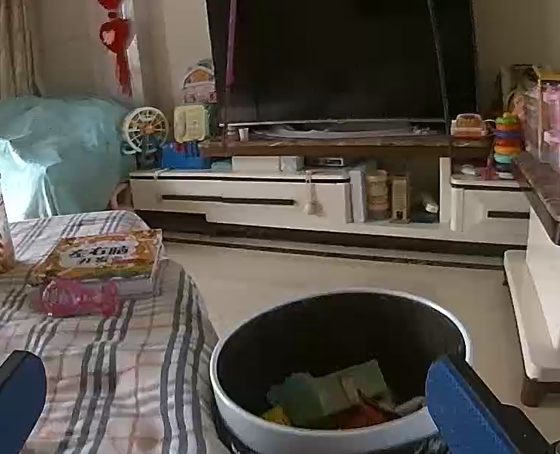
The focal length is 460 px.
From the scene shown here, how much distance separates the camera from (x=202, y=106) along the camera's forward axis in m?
2.20

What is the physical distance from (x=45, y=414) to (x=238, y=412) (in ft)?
0.55

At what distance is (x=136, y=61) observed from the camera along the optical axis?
235.5 centimetres

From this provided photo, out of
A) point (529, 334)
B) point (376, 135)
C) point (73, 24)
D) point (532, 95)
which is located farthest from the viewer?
point (73, 24)

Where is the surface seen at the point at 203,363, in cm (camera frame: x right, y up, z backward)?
(-6.4, -11.7, -37.7)

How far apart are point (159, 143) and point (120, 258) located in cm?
182.6

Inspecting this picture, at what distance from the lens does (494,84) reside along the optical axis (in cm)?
177.5

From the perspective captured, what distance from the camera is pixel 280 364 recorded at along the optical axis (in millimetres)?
424

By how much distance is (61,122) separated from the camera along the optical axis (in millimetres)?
2191

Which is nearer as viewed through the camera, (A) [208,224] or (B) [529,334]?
(B) [529,334]

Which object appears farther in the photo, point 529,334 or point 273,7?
point 273,7

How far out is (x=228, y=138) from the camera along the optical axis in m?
2.10

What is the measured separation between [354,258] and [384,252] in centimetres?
12.5

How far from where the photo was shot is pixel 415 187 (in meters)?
1.88

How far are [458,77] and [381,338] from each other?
1.54m

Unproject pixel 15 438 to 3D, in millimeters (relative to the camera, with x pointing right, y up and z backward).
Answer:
(-57, -47, -81)

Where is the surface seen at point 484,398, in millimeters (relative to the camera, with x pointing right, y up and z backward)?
(45, -36, -86)

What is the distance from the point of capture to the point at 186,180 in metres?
2.12

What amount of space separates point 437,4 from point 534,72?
50.4 centimetres

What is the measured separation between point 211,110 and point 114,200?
668mm

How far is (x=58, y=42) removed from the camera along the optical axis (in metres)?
2.66

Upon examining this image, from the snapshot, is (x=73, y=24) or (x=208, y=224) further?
(x=73, y=24)

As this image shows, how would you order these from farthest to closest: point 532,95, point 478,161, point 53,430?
1. point 478,161
2. point 532,95
3. point 53,430
